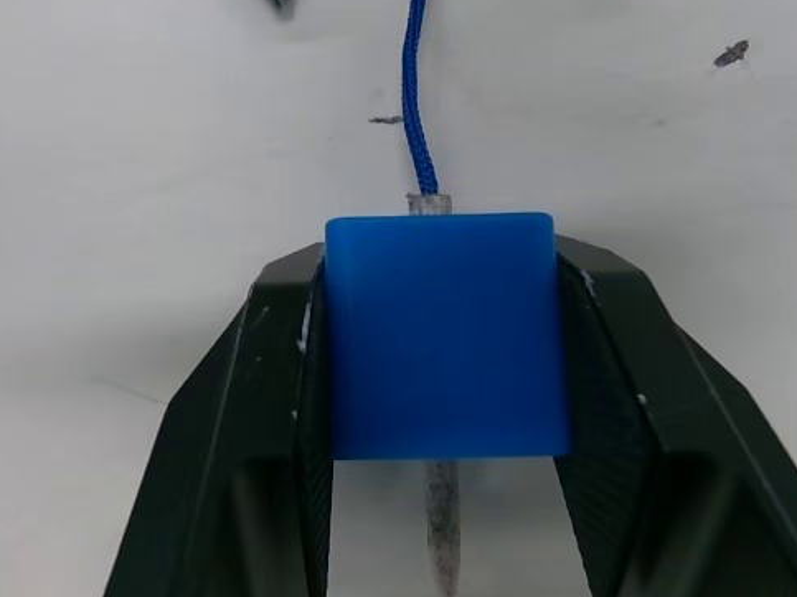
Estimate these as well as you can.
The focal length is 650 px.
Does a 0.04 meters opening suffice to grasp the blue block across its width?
Yes
